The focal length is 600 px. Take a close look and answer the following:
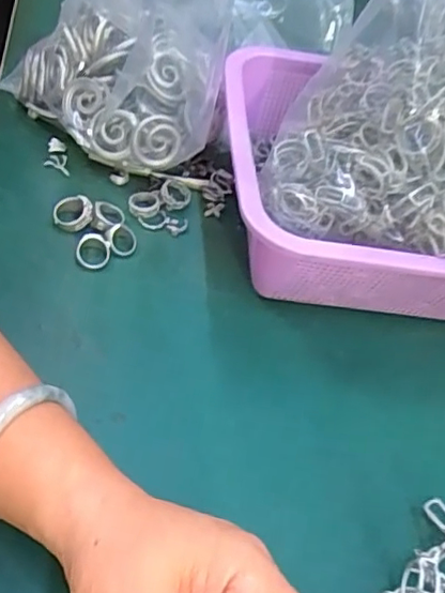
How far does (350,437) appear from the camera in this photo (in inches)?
14.95

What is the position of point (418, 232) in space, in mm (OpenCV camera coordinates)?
(116, -37, 394)

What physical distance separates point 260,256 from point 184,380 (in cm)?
8.9

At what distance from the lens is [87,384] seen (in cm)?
35.0

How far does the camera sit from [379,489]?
362 millimetres

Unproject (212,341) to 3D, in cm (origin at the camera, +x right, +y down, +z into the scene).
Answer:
(-0.8, 3.1, 39.6)

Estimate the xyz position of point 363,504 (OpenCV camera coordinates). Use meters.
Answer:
(0.078, 0.119, 0.351)

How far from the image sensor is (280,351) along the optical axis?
0.41m

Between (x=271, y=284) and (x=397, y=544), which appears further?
(x=271, y=284)

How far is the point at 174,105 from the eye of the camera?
45.3cm

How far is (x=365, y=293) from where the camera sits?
41.9 centimetres

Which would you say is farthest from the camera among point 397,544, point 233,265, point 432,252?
point 233,265

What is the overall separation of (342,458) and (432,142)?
0.627 feet

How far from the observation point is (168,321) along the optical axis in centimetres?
39.5

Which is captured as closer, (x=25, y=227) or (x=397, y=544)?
(x=397, y=544)

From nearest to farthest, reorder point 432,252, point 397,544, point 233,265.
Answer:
1. point 397,544
2. point 432,252
3. point 233,265

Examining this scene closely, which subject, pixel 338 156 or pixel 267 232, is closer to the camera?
pixel 267 232

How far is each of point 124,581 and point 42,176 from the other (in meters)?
0.34

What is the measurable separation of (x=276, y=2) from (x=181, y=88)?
0.20 meters

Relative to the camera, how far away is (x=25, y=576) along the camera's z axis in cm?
26.6

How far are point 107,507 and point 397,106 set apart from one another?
0.29 metres

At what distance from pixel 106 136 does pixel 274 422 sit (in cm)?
24.7

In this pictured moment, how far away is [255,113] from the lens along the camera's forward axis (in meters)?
0.52
